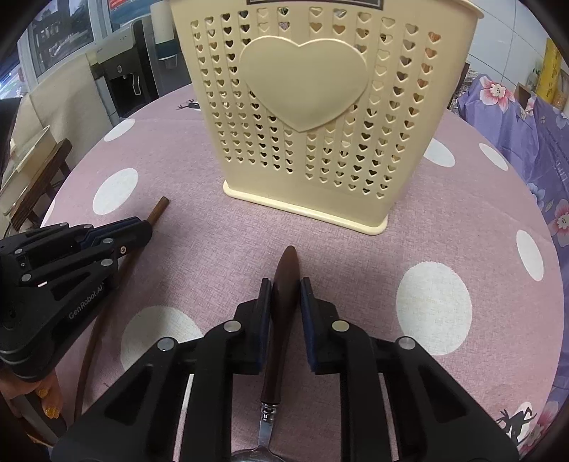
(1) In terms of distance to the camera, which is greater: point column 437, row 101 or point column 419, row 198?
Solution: Point column 419, row 198.
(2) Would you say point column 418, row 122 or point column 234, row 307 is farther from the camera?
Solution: Point column 234, row 307.
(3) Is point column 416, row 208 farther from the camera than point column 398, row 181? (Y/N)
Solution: Y.
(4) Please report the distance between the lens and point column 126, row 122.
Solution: Approx. 11.5 in.
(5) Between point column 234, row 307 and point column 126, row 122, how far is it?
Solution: Approx. 15.8 in.
